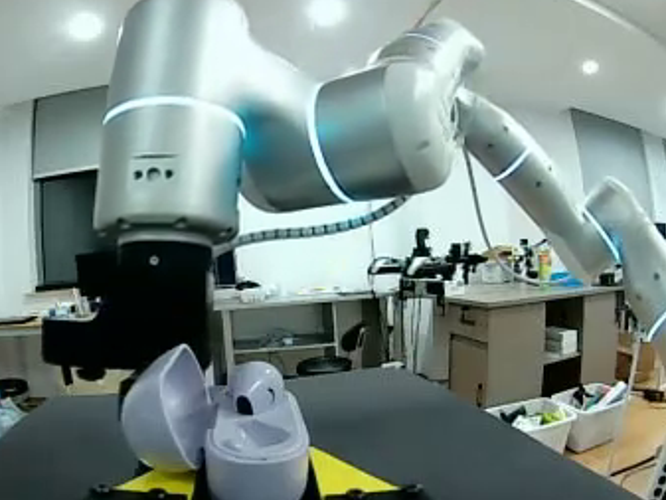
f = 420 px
- Need depth of the point at [85, 62] from the camera. Round it.
- Approximately 2.2 m
- Are the camera and the point at [589, 216] separated by more than 0.27 m? Write 1 for yes and 0 for no.
- 1
- Looking at this photo, what's the depth of the point at [240, 321]? Round it.
- Approximately 2.7 m
- For the point at [145, 6] and the point at [62, 228], which is farther from the camera?
- The point at [62, 228]
- How far is the point at [317, 404] from me, looking through this camera? Round it.
- Approximately 0.6 m
- How far do you reckon the point at [240, 321] is from the point at [145, 6]? Round it.
- Approximately 2.6 m
- Judge whether the point at [4, 297] lies more than 1.2 m away from the camera. Write 1 for yes and 0 for no.
- 1
